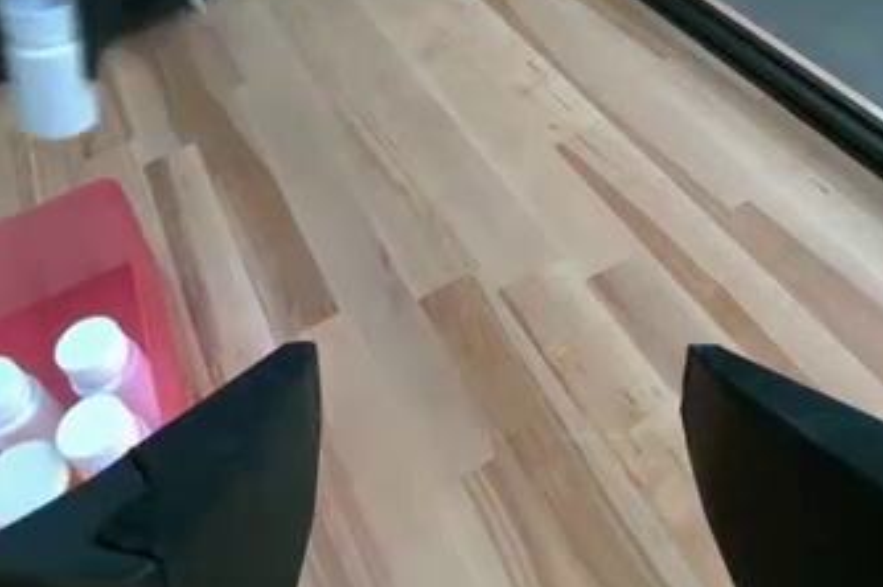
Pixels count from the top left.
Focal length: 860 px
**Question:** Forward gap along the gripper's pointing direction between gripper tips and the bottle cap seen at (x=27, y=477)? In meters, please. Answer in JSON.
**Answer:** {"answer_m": 0.243}

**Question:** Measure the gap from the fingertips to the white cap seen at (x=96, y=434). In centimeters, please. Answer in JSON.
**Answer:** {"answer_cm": 35.8}

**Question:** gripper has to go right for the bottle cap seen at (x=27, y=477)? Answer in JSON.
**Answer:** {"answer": false}

